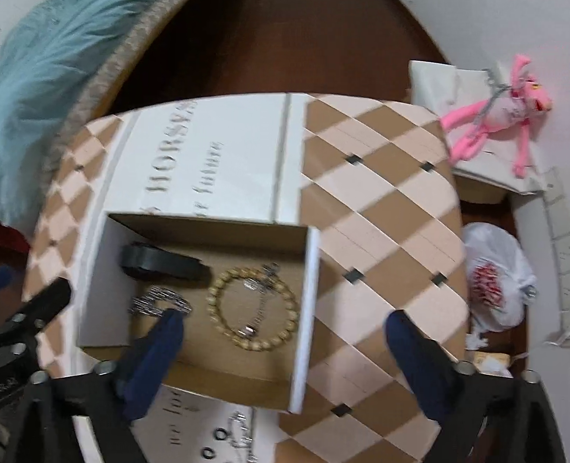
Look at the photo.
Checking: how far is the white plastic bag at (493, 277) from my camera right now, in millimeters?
approximately 450mm
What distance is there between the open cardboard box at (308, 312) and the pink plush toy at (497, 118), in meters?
approximately 0.729m
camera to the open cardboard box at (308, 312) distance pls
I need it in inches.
approximately 6.0in
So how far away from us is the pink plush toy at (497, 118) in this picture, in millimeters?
approximately 485mm
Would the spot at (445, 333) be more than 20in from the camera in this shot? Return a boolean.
false
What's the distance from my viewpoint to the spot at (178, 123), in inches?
approximately 12.1in
